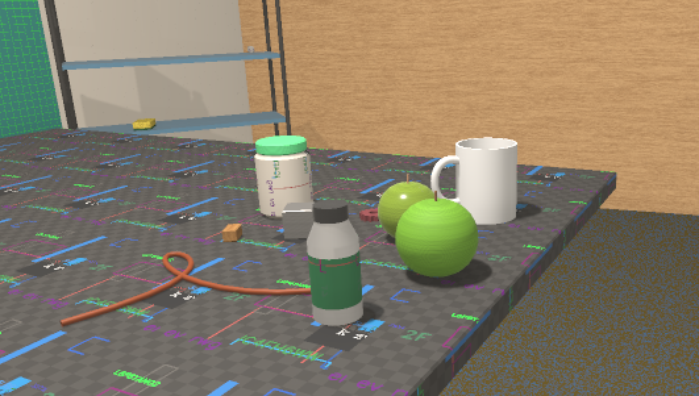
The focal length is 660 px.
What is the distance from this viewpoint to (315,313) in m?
0.58

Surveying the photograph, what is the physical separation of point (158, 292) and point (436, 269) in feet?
0.90

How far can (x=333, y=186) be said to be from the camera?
41.16 inches

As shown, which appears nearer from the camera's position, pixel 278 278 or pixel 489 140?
pixel 278 278

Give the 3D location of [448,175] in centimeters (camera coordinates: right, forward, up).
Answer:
(16.2, 107.0, 3.7)

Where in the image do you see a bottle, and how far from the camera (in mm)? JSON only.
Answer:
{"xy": [335, 265], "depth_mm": 556}

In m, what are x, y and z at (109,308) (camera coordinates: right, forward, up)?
(-0.221, 0.632, -0.103)

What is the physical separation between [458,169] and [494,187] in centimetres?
5.2

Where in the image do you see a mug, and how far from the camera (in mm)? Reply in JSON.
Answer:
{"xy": [483, 178], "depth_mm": 798}

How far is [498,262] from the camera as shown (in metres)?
0.69

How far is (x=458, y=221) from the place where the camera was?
62.6 cm

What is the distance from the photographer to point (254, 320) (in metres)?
0.59

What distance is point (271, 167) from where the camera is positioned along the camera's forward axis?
0.87 m

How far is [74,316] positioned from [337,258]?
25.0 cm

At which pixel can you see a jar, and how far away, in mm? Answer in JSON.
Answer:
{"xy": [282, 173], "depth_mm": 866}

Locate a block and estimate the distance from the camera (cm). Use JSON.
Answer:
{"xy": [298, 220], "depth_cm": 79.6}

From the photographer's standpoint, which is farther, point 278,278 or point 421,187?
point 421,187

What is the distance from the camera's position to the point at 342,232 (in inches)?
21.92

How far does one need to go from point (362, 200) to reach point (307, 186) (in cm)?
10.1

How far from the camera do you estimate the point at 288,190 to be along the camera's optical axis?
87.3cm
